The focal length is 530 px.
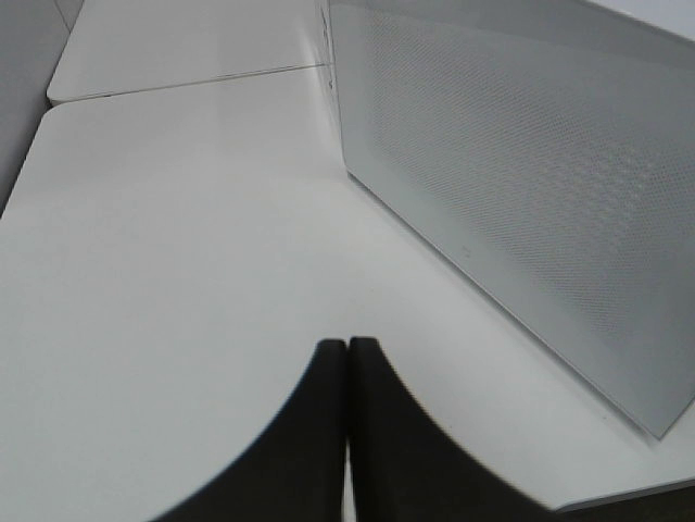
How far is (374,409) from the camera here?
0.087 metres

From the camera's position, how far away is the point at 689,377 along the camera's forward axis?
0.296 meters

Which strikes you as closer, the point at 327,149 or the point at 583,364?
the point at 583,364

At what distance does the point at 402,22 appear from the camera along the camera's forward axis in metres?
0.367

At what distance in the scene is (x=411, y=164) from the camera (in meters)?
0.444

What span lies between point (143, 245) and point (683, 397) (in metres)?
0.453

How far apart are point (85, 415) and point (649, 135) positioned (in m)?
0.412

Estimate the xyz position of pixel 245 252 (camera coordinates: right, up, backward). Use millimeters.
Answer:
(-94, -15, -506)

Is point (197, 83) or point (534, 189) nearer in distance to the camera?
point (534, 189)

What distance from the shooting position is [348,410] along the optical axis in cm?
9.9

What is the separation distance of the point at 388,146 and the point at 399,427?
400mm

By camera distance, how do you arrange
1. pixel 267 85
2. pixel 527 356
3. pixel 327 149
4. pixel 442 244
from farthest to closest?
pixel 267 85 → pixel 327 149 → pixel 442 244 → pixel 527 356

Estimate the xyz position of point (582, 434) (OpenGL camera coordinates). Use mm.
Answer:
(160, -133, -366)

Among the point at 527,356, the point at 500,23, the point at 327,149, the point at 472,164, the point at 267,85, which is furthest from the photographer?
the point at 267,85

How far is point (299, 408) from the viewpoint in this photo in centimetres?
8.6

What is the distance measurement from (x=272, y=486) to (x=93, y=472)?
378 millimetres

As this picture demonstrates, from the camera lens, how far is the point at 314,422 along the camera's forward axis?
3.24 inches

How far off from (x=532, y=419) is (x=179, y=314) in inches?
11.53

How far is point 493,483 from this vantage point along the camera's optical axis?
0.067m

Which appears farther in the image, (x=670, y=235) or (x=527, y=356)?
(x=527, y=356)

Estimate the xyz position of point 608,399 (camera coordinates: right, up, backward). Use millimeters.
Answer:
(185, -114, -381)

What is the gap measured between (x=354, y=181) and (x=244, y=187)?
0.117 metres

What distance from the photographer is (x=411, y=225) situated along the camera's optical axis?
50.3cm
